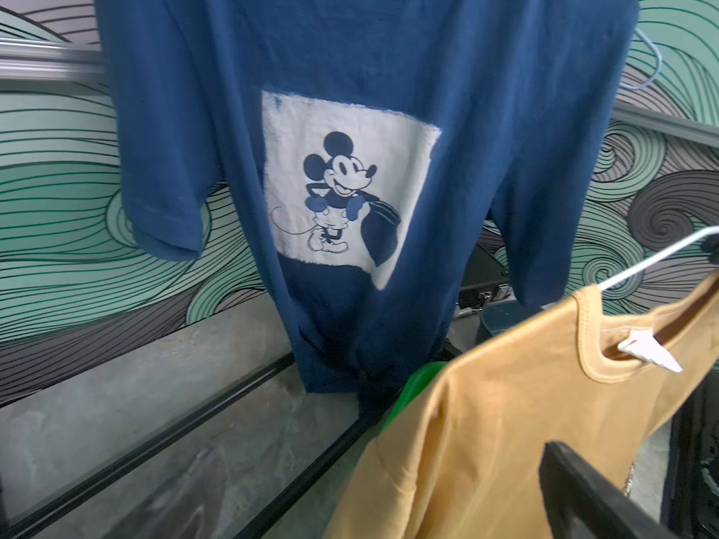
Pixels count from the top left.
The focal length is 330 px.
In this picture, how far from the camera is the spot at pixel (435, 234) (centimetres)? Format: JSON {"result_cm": 35.4}
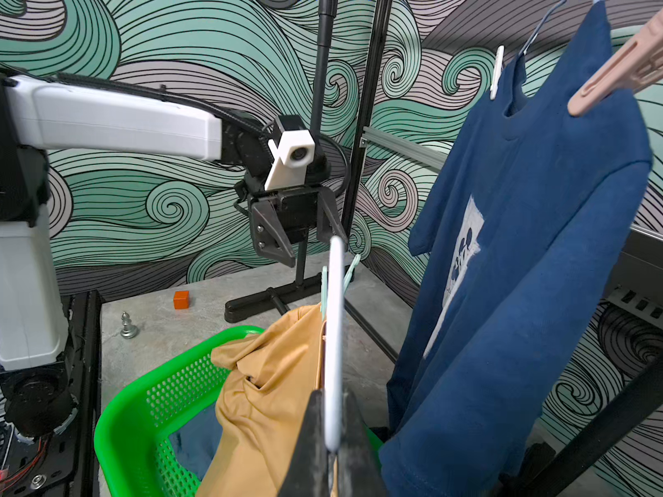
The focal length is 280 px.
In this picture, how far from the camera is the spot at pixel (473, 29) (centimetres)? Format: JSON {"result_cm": 56.6}
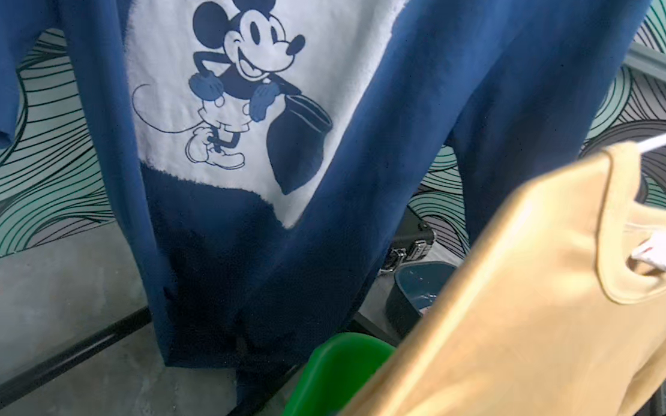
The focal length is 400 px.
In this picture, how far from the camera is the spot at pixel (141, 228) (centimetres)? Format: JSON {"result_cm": 32.5}
